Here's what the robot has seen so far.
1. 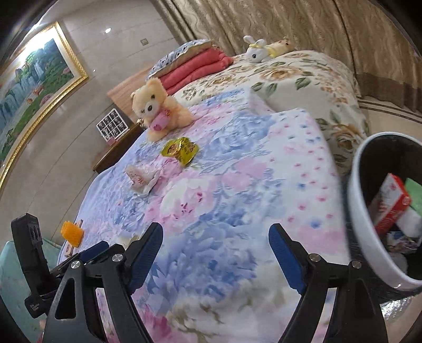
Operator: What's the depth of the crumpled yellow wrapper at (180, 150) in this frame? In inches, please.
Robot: Around 12.8in.
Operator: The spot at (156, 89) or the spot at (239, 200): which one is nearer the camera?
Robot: The spot at (239, 200).
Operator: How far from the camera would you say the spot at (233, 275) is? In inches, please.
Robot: Around 6.0in.
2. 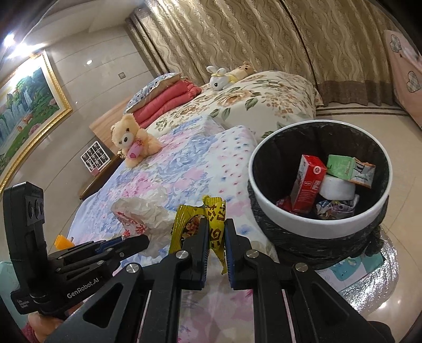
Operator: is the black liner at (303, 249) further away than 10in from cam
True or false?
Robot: False.
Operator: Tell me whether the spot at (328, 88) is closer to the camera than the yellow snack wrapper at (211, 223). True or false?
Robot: False.
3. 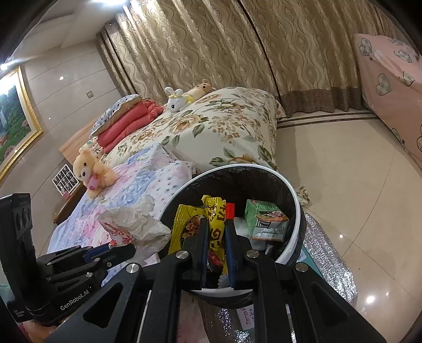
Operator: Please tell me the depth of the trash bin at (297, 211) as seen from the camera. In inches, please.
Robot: Around 6.4in.
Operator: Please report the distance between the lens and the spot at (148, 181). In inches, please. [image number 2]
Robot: Around 17.4in.
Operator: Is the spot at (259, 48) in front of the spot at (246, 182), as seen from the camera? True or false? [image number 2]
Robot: False.
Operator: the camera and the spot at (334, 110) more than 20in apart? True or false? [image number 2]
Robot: True.
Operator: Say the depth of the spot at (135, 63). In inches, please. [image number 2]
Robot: Around 63.5in.
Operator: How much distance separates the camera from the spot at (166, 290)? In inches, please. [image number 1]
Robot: Around 6.5in.
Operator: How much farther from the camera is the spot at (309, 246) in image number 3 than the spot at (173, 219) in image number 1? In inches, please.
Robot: 5.2in.
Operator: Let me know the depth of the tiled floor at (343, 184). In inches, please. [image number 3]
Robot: Around 26.5in.
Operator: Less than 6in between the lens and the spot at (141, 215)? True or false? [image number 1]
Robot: False.
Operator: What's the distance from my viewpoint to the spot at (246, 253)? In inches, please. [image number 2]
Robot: Around 3.0in.
